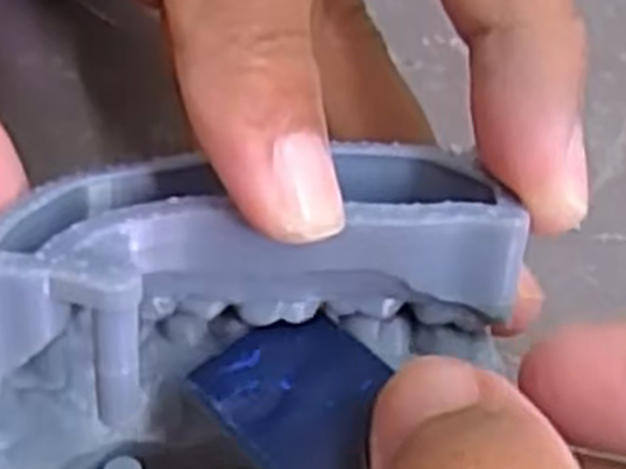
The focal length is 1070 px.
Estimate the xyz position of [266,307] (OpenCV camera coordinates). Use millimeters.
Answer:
(-6, 9, 134)

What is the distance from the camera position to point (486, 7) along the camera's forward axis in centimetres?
12.5

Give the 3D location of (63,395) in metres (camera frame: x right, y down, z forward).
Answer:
(-0.032, 0.020, 0.134)

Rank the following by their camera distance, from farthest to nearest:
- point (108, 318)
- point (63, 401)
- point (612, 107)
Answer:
point (612, 107) → point (63, 401) → point (108, 318)

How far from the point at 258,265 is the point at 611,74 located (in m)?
0.104

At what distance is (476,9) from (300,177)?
0.030 m

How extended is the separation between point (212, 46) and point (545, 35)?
39 mm

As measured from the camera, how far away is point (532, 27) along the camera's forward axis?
124 mm

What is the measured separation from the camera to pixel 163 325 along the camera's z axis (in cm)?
13.9

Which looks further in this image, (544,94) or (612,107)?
(612,107)

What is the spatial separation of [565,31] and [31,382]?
0.078 metres

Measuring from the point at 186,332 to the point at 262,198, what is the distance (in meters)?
0.031

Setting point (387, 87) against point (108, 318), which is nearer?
point (108, 318)

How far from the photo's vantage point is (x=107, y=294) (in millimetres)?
110

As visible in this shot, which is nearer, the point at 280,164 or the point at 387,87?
the point at 280,164

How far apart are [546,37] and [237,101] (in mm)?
38

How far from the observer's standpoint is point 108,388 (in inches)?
4.63

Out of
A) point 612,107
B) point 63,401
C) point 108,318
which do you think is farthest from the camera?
point 612,107

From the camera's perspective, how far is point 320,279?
0.130 m

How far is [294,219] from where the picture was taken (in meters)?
0.117

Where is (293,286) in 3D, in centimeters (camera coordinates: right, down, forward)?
(-0.2, 0.6, 13.1)

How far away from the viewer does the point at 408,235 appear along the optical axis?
0.125 m

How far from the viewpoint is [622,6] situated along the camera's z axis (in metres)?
0.216
